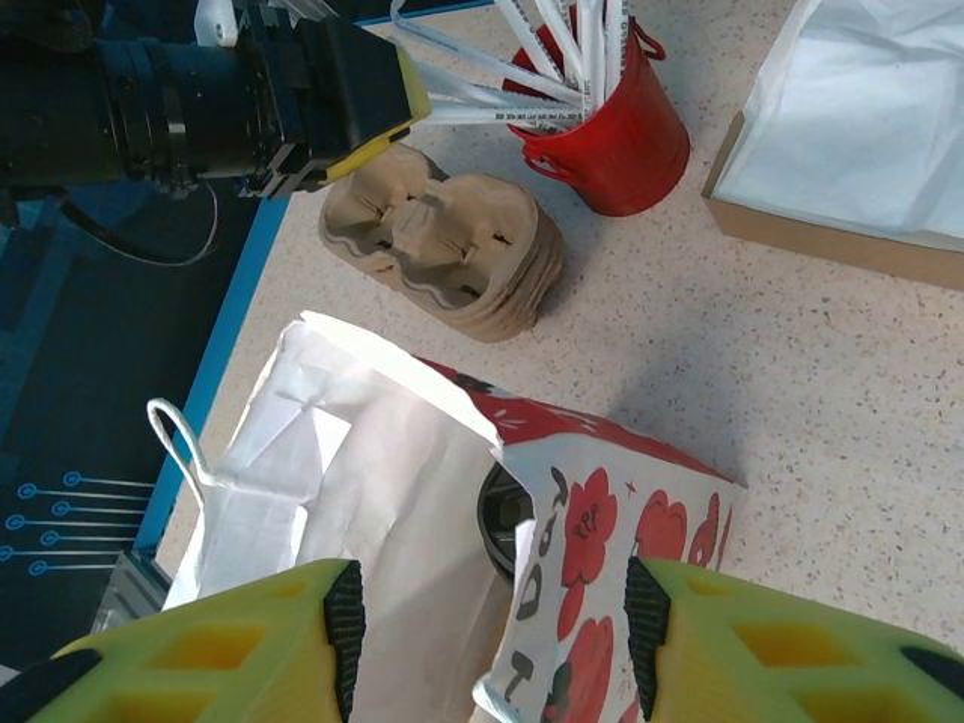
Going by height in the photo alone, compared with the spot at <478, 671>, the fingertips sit higher.
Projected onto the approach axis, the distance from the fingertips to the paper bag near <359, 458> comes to 15.3 centimeters.
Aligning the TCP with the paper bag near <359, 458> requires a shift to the left.
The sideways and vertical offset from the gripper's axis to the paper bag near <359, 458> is 5.9 centimeters to the left and 8.3 centimeters down.
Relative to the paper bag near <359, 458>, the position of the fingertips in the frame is lower.
